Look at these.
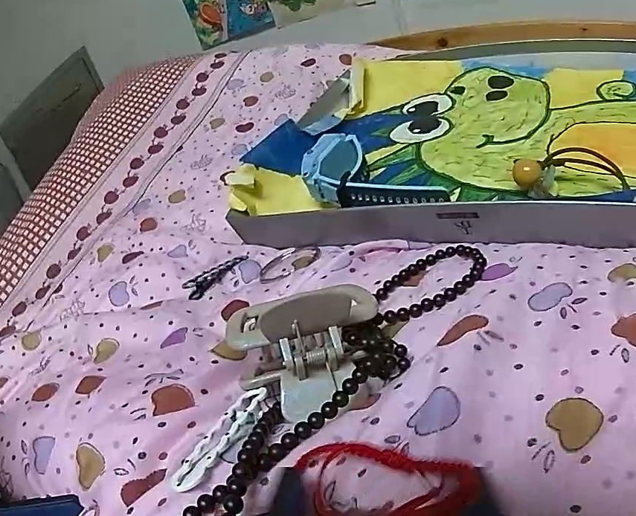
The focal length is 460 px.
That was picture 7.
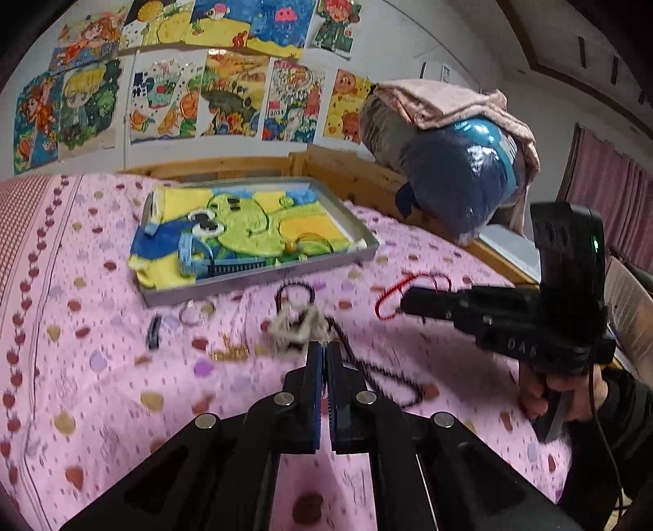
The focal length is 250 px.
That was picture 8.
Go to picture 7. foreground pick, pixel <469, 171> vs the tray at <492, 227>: The tray at <492, 227>
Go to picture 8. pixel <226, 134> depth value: 31.6 in
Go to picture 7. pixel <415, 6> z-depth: 34.2 in
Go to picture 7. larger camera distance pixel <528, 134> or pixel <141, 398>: Pixel <528, 134>
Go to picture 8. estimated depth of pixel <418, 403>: 6.3 in
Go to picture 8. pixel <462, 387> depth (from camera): 6.9 in
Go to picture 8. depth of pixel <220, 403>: 5.9 in
